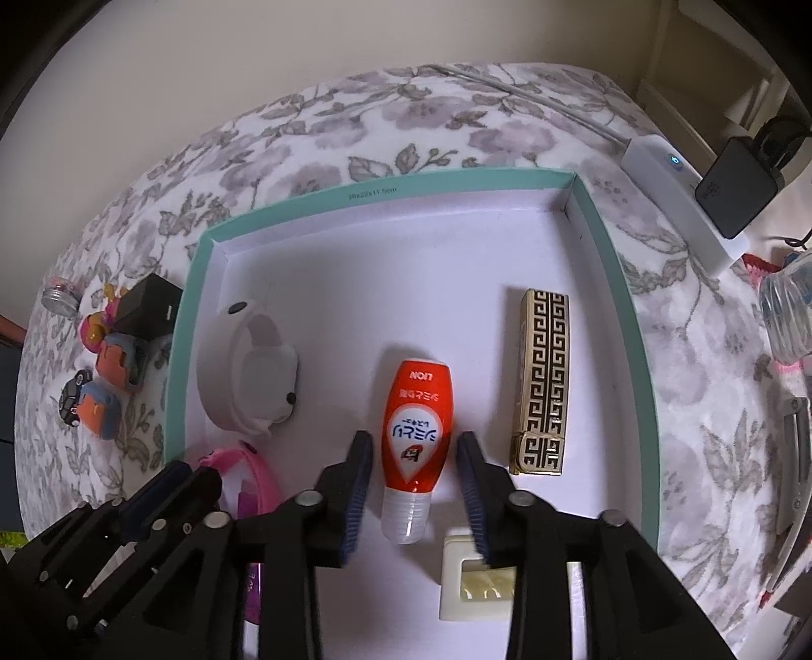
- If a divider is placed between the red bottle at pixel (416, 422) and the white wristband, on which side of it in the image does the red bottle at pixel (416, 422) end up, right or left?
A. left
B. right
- B.
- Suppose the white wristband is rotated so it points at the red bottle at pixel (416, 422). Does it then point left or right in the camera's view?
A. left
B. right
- B.
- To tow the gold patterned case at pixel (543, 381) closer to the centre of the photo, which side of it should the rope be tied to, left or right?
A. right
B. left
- B.
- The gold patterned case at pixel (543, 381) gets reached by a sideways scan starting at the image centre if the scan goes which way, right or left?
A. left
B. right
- B.
